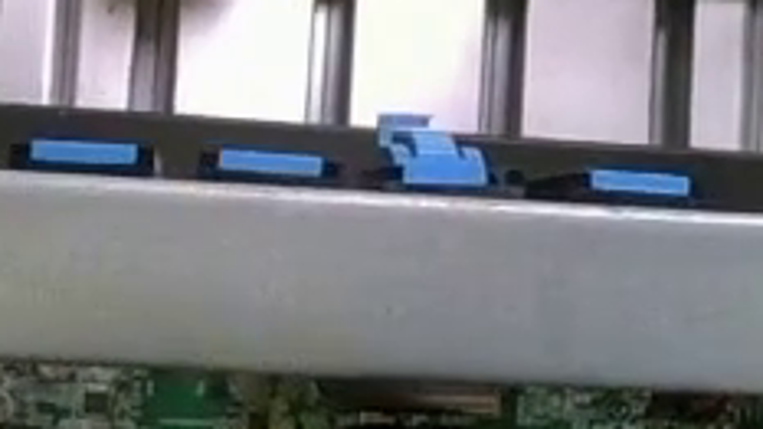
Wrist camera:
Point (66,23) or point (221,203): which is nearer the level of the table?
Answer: point (66,23)
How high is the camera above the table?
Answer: approximately 0.288 m
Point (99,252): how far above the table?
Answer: approximately 0.172 m
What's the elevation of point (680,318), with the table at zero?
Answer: approximately 0.172 m
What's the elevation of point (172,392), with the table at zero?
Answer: approximately 0.018 m
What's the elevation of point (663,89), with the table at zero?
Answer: approximately 0.000 m
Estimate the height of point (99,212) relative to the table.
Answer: approximately 0.173 m
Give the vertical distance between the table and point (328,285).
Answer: approximately 0.173 m
